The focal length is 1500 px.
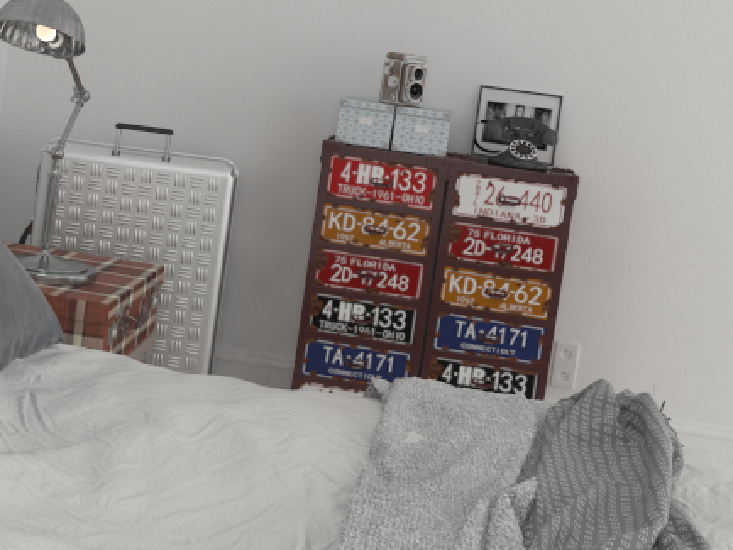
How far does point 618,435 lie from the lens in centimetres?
283

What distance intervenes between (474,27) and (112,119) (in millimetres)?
1183

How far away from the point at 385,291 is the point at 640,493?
203cm

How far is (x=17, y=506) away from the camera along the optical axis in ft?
6.95

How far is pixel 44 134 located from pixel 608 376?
6.36 ft

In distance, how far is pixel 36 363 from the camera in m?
2.85

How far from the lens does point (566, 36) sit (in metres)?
4.61

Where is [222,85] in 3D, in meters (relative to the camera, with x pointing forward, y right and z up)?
(4.70, -0.45, 0.60)

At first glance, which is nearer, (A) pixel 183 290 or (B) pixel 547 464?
(B) pixel 547 464

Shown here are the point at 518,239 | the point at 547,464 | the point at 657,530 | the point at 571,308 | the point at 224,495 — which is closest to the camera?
the point at 657,530

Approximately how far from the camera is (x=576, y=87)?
4.63 meters

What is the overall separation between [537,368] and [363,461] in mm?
2009

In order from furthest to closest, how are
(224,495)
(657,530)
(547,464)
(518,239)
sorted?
(518,239) → (547,464) → (224,495) → (657,530)

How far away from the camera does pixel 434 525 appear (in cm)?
219

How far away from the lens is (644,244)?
4.69 meters

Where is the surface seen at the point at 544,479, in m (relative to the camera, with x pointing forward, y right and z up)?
(2.49, 0.29, -0.33)

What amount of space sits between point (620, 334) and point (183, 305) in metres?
1.36

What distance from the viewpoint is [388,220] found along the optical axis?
445 centimetres

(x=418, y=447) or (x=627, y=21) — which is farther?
(x=627, y=21)

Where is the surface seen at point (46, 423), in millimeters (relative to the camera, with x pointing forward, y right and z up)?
(2506, -534, -248)

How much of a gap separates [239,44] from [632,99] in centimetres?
123

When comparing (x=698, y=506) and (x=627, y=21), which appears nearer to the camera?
(x=698, y=506)

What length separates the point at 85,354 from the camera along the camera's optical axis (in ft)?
9.91
